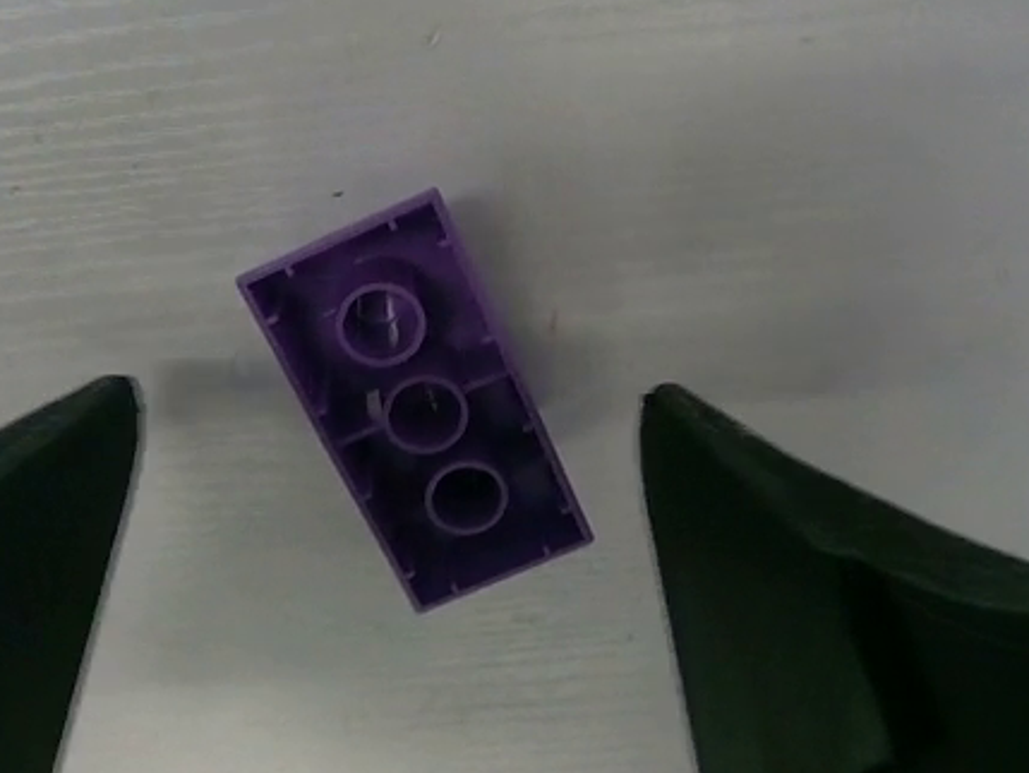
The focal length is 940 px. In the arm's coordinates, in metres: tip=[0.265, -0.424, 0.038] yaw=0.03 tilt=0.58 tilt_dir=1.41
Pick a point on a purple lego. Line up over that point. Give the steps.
Purple lego: at (375, 320)
Spot straight below the gripper: (382, 399)
Gap right in the image ≈ -0.002 m
Gap up in the image ≈ 0.015 m
Image right, in the arm's axes = (cos(yaw), sin(yaw)) = (cos(0.03), sin(0.03)) = (1.000, 0.030)
Image up, in the arm's axes = (-sin(yaw), cos(yaw)) = (-0.030, 1.000)
Move = gap right × image right + gap up × image up = -0.002 × (1.000, 0.030) + 0.015 × (-0.030, 1.000) = (-0.002, 0.015) m
Target = tip + move = (0.265, -0.424) + (-0.002, 0.015) = (0.263, -0.409) m
Length of the move = √((-0.002)² + 0.015²) = 0.015 m
Lined up before the move (within 0.02 m)? 0.015 < 0.02, so yes
